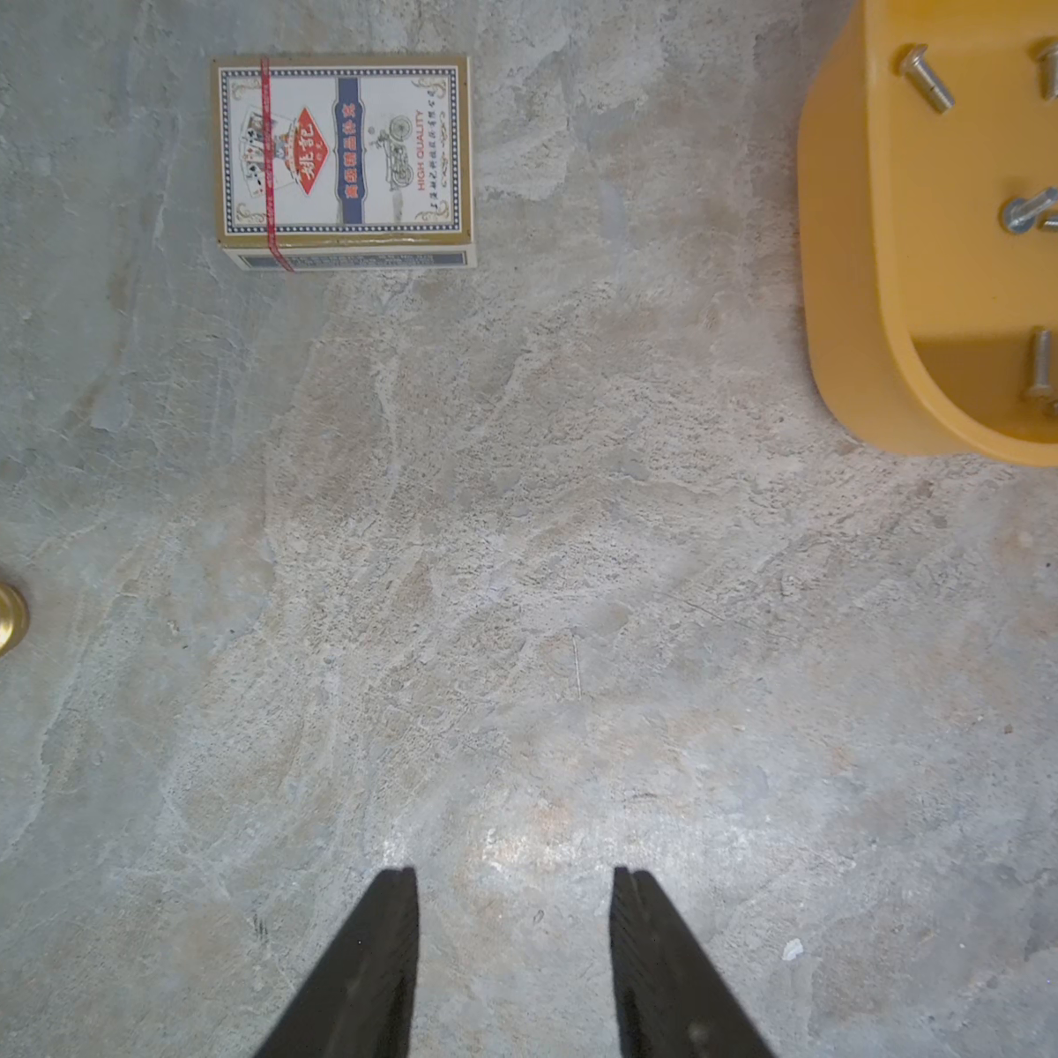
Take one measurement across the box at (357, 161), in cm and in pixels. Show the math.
Actual size ≈ 8.4 cm
Edges: (218, 165), (469, 159)
Size in the image = √((469 − 218)² + (165 − 159)²) = 251 px
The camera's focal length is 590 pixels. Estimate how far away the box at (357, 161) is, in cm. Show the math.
Depth = focal length × actual size / size in the image = 590 × 8.4 / 251 = 19.7 cm
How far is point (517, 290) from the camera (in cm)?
21.9
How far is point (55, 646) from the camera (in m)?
0.222
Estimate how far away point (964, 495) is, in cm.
22.3
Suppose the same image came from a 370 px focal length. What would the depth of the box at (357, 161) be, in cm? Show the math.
Depth = focal length × actual size / size in the image = 370 × 8.4 / 251 = 12.4 cm
